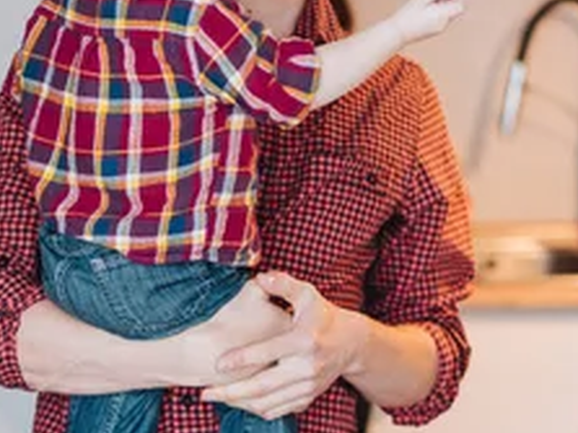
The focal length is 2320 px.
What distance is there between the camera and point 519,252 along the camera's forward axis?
442 centimetres

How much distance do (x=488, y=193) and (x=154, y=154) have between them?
8.50 feet

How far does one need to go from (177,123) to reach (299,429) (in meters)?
0.31

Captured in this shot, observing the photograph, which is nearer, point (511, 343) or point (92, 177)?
point (92, 177)

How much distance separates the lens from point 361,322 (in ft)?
6.58

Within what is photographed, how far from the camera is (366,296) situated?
219 cm

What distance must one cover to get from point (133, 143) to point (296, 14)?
0.98 ft

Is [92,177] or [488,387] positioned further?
[488,387]

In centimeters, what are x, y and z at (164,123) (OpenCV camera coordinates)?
(-11, -8, 197)

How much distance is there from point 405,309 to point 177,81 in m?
0.35

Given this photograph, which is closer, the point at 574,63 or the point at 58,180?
the point at 58,180

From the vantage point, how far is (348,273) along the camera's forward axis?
2.14 metres

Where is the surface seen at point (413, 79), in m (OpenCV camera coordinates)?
(0.12, -0.13, 2.22)

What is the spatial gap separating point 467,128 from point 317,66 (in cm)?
257

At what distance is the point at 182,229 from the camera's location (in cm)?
198

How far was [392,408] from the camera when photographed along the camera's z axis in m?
2.14

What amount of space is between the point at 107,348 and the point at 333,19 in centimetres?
44

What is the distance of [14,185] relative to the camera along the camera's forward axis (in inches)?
81.5

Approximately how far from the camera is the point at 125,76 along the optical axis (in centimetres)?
196

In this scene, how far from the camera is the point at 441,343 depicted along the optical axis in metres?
2.14

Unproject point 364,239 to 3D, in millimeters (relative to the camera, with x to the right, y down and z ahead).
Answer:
(69, 21, 2129)
